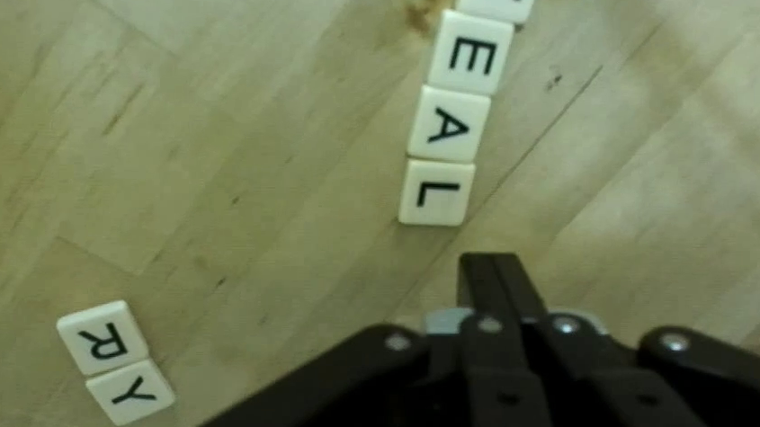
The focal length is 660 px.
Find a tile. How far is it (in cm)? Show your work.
Position in the image: (99, 331)
Endpoints: (67, 348), (137, 327)
Apparent span = √((137 − 67)² + (348 − 327)²) = 73 px
Actual span ≈ 2.0 cm
Distance from the camera = focal length × actual span / apparent span = 660 × 2.0 / 73 = 18.1 cm
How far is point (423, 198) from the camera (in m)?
0.18
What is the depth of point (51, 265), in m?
0.17
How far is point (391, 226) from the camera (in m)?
0.19
